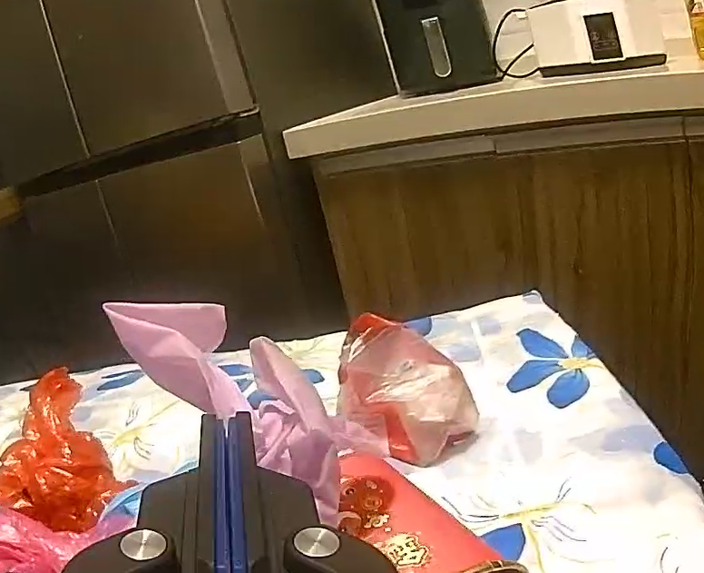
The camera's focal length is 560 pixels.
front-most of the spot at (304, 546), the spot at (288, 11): The spot at (304, 546)
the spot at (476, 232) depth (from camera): 857 millimetres
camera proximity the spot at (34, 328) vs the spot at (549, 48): The spot at (549, 48)
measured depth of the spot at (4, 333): 1185 millimetres
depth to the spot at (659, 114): 663 millimetres
